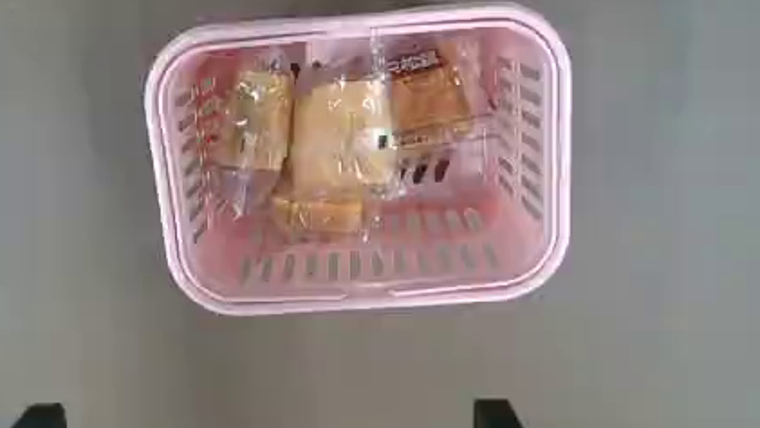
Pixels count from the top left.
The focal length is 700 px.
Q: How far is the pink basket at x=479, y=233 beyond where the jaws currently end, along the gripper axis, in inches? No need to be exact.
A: 16 in
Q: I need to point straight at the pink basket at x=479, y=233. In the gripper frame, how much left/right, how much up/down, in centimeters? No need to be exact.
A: right by 14 cm, down by 5 cm
